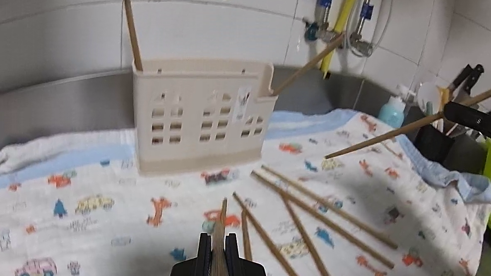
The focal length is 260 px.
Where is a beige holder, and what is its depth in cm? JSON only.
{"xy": [202, 116], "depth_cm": 30.7}
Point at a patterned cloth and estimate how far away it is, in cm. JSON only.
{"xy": [30, 232], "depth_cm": 23.0}
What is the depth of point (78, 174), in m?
0.316
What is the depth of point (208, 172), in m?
0.358
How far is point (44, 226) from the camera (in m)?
0.241
